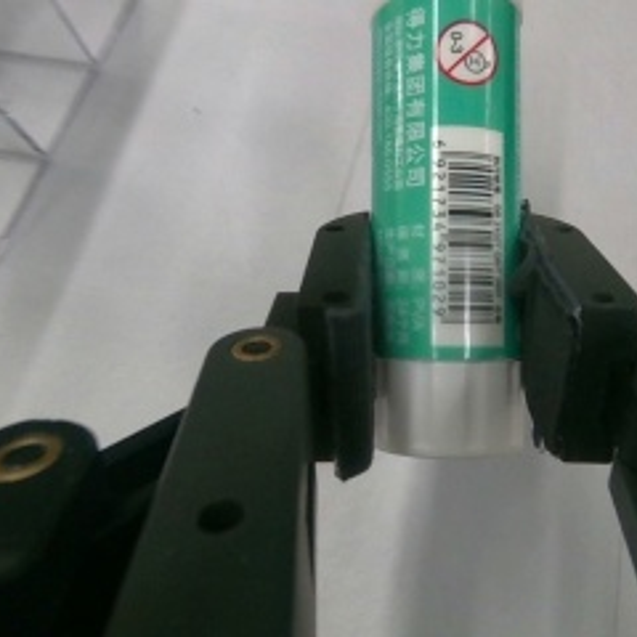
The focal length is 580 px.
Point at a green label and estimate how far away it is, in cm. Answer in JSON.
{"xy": [444, 43], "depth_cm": 8.6}
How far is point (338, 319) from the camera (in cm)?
7.8
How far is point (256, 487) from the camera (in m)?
0.055
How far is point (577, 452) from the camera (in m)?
0.081
